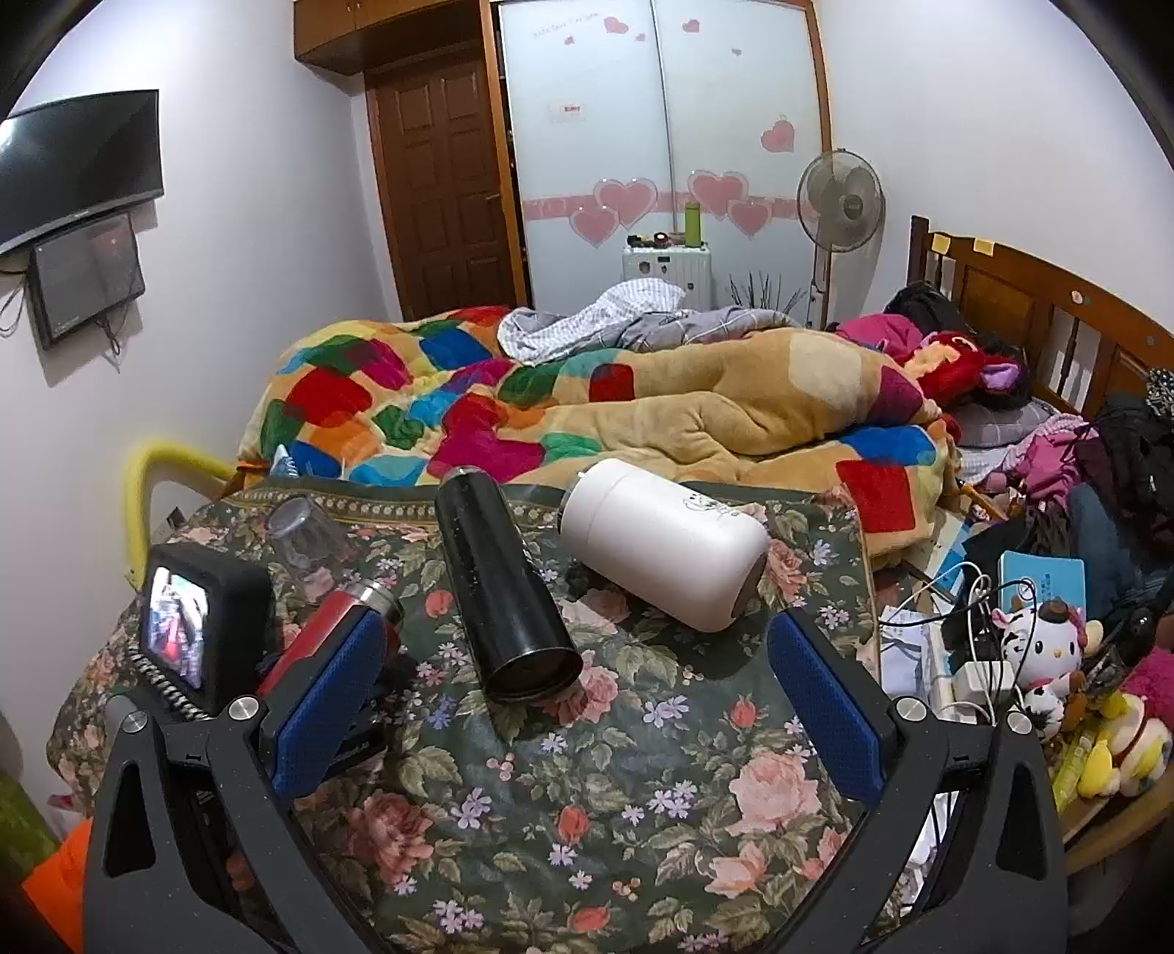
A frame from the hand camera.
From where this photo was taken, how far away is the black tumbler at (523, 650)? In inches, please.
9.1 in
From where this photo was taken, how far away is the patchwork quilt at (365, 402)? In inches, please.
29.3 in
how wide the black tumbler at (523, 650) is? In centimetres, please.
5.4 cm
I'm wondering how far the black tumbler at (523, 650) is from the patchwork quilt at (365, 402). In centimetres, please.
66.3 cm
